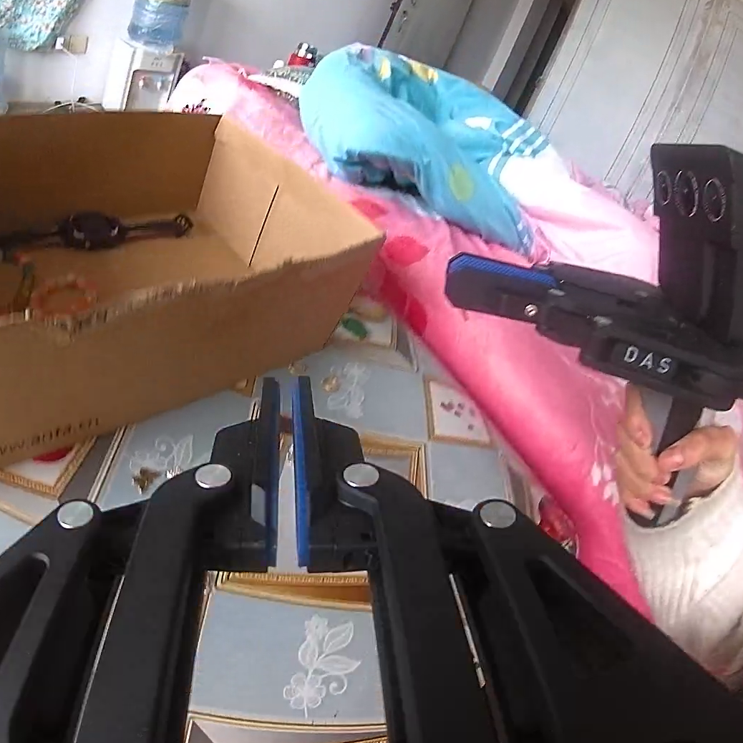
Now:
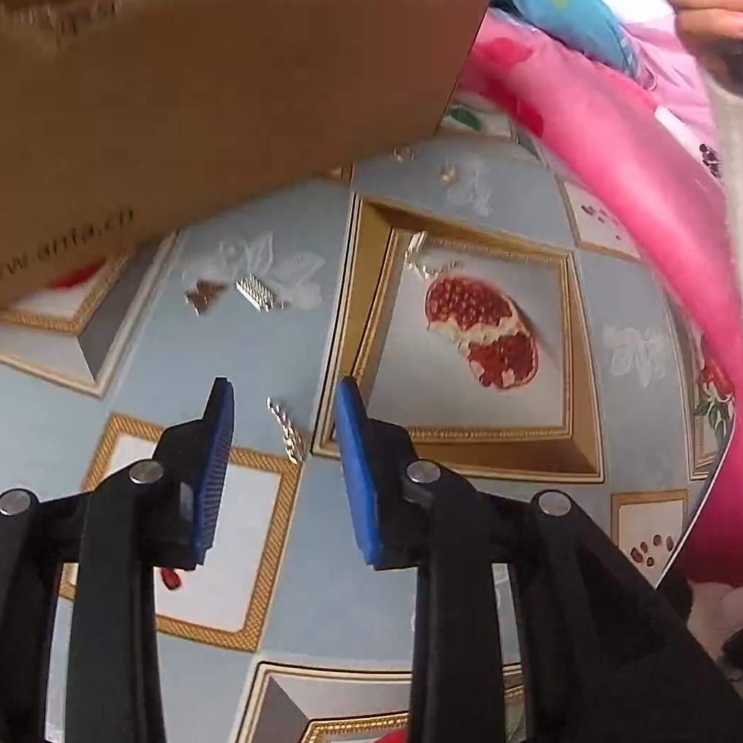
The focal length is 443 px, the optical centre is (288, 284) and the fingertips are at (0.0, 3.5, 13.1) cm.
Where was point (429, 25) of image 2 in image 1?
[326, 283]
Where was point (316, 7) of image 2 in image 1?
[239, 295]
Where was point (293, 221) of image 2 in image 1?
[207, 424]
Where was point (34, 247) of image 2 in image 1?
[30, 437]
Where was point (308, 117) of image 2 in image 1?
[226, 356]
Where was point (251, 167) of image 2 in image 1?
[181, 390]
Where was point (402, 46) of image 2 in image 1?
[301, 303]
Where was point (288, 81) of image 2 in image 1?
[214, 339]
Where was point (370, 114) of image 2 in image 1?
[272, 347]
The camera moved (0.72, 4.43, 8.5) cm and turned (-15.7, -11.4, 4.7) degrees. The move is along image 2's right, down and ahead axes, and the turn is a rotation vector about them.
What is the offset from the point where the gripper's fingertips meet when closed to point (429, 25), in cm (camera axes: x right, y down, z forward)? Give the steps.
In image 1: (326, 283)
Lens distortion: too large to triangulate
Depth by eye ≈ 17.7 cm
Right of the camera ≈ 6.7 cm
Down from the camera ≈ -12.3 cm
From the fingertips = (right, down, depth) - fingertips = (6.7, -12.3, 17.7) - (0.0, 3.5, 13.1) = (6.7, -15.8, 4.6) cm
Between the fingers? no
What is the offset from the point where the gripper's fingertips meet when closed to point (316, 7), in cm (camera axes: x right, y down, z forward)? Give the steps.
In image 1: (239, 295)
Lens distortion: too large to triangulate
Depth by eye ≈ 13.6 cm
Right of the camera ≈ 1.0 cm
Down from the camera ≈ -9.9 cm
From the fingertips = (right, down, depth) - fingertips = (1.0, -9.9, 13.6) - (0.0, 3.5, 13.1) = (1.0, -13.4, 0.5) cm
Between the fingers? no
